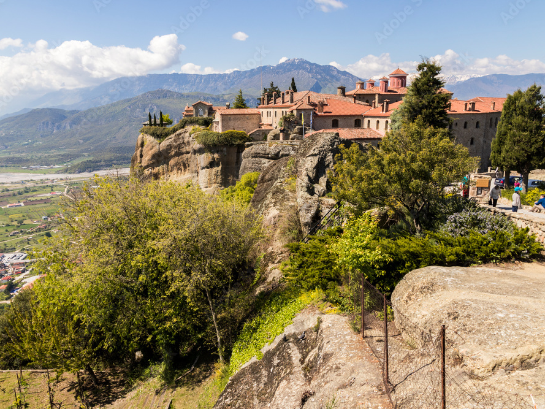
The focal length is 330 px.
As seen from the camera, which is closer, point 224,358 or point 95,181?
point 224,358

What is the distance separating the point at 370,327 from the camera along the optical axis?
11.0 meters

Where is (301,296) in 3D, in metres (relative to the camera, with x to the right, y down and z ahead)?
(1.34, 4.20, 15.03)

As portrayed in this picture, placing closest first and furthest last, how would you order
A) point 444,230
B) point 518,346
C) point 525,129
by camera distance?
1. point 518,346
2. point 444,230
3. point 525,129

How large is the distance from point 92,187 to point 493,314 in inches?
784

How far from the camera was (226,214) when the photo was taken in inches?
673

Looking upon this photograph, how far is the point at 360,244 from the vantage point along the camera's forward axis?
448 inches

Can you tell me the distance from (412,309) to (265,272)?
10150 mm

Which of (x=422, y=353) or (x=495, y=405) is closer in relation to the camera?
(x=495, y=405)

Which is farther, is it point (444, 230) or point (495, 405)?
point (444, 230)

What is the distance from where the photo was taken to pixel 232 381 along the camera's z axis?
13.7m

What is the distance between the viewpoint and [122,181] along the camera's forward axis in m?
21.3

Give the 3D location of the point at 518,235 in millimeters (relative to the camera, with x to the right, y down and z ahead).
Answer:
(8984, 1139, 12081)

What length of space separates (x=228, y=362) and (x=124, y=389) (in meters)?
6.80

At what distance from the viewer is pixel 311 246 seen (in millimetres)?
14981

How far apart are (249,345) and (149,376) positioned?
7.26 metres

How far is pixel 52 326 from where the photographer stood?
17.2m

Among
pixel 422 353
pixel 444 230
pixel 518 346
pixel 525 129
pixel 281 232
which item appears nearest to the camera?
pixel 518 346

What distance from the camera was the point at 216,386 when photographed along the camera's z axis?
49.7ft

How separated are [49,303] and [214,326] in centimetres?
922

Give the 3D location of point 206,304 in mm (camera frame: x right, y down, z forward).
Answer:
(-3495, 5263, 17277)

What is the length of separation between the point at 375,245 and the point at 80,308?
1648 cm

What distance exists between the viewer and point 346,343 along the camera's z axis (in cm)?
1050
